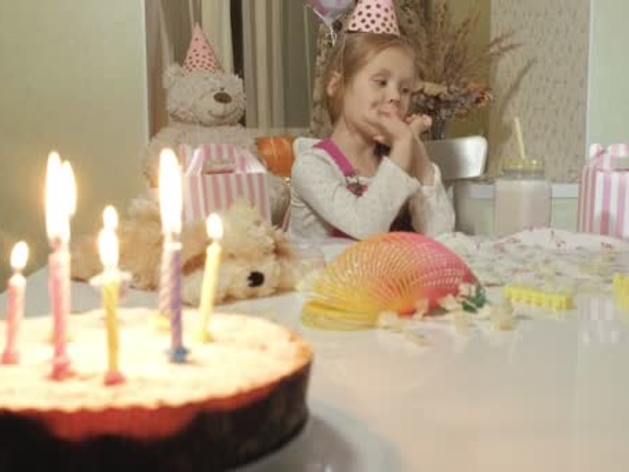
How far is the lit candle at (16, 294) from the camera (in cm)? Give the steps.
Edge pixels: (20, 240), (9, 364)
Physical size ≈ 6.5 cm
Size in pixels = √((20 − 9)² + (364 − 240)²) = 124 px
Focal length ≈ 810 px
Distance = focal length × physical size / size in pixels = 810 × 6.5 / 124 = 42.5 cm
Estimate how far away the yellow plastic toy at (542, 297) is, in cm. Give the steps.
Edge pixels: (503, 293), (572, 303)
Physical size ≈ 7.4 cm
Size in pixels = √((572 − 503)² + (303 − 293)²) = 70 px
Distance = focal length × physical size / size in pixels = 810 × 7.4 / 70 = 85.6 cm
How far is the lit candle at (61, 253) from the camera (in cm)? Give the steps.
Edge pixels: (60, 155), (60, 379)
Physical size ≈ 11.4 cm
Size in pixels = 379 − 155 = 224 px
Distance = focal length × physical size / size in pixels = 810 × 11.4 / 224 = 41.2 cm
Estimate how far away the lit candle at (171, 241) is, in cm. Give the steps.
Edge pixels: (168, 147), (175, 362)
Physical size ≈ 11.4 cm
Size in pixels = √((175 − 168)² + (362 − 147)²) = 215 px
Distance = focal length × physical size / size in pixels = 810 × 11.4 / 215 = 42.9 cm
